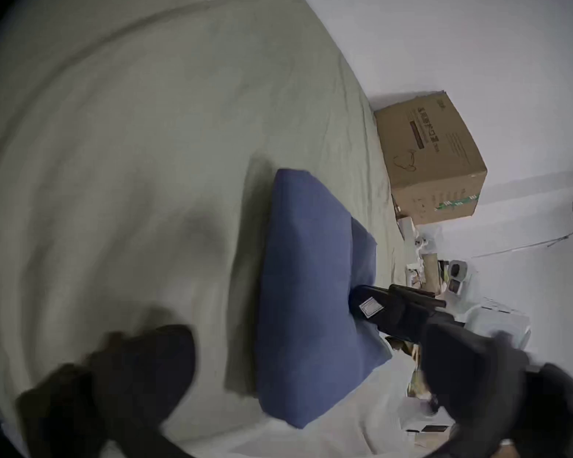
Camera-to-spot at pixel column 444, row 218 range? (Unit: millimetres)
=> Roughly 1058 mm
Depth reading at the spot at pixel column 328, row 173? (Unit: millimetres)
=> Roughly 285 mm
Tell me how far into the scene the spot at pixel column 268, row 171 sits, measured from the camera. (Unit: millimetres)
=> Roughly 177 mm
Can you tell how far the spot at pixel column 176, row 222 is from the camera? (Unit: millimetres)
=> Roughly 104 mm
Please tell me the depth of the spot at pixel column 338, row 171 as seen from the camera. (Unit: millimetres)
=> Roughly 321 mm
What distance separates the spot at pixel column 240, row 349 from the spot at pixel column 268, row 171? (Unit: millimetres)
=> Roughly 140 mm
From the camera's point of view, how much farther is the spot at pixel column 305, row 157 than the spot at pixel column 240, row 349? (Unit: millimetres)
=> Roughly 117 mm
